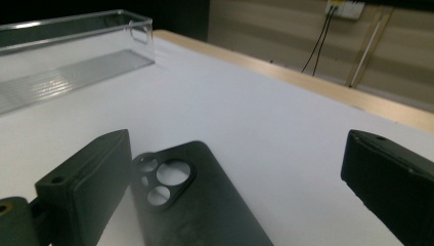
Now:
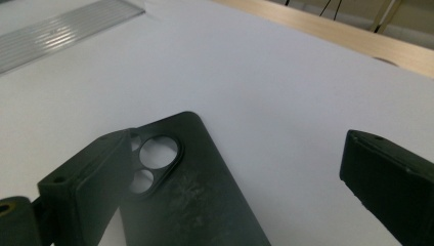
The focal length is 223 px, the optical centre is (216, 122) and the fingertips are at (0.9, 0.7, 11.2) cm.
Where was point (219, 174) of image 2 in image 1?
[227, 190]
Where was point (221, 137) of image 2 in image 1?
[226, 163]
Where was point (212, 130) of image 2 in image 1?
[218, 157]
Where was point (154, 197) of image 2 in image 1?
[171, 208]
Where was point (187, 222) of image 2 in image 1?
[201, 229]
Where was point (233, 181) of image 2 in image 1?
[240, 196]
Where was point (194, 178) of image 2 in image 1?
[206, 193]
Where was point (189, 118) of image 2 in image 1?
[199, 146]
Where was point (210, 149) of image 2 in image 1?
[218, 170]
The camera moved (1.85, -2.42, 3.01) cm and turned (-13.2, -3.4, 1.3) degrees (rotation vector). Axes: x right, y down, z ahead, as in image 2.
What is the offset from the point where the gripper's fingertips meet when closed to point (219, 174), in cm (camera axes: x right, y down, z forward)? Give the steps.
Same point in image 1: (227, 190)
Lens distortion: small
Without the rotation = (227, 190) rotated by (13.2, 3.4, -1.3) degrees = (241, 136)
Disparity in y = 136 - 174 = -38 px
Pixels from centre = 136 - 122 = 14 px
Depth = (focal length * move down - pixels from centre * move ahead) / disparity = (223 * (-2.42) - 14 * 3.01) / (-38) = (-539.66 - 42.14) / (-38) = -581.8 / (-38) = 15.3 cm
Right of the camera = (x - centre x) * depth / focal length = (219 - 216) * 15.3 / 223 = 0.2 cm
Down from the camera = (y - centre y) * depth / focal length = (174 - 122) * 15.3 / 223 = 3.6 cm
From the fingertips = (right, down, depth) - fingertips = (0.2, 3.6, 15.3) - (0.9, 0.7, 11.2) = (-0.7, 2.9, 4.1) cm
Between the fingers? no
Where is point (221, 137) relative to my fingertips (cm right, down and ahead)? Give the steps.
Same point in image 1: (226, 163)
Lens distortion: small
Without the rotation = (226, 163) rotated by (13.2, 3.4, -1.3) degrees = (239, 111)
Disparity in y = 111 - 137 = -26 px
Pixels from centre = 111 - 122 = -11 px
Depth = (focal length * move down - pixels from centre * move ahead) / disparity = (223 * (-2.42) - (-11) * 3.01) / (-26) = (-539.66 - (-33.11)) / (-26) = -506.55 / (-26) = 19.5 cm
Right of the camera = (x - centre x) * depth / focal length = (221 - 216) * 19.5 / 223 = 0.4 cm
Down from the camera = (y - centre y) * depth / focal length = (137 - 122) * 19.5 / 223 = 1.3 cm
From the fingertips = (right, down, depth) - fingertips = (0.4, 1.3, 19.5) - (0.9, 0.7, 11.2) = (-0.5, 0.6, 8.3) cm
Between the fingers? no
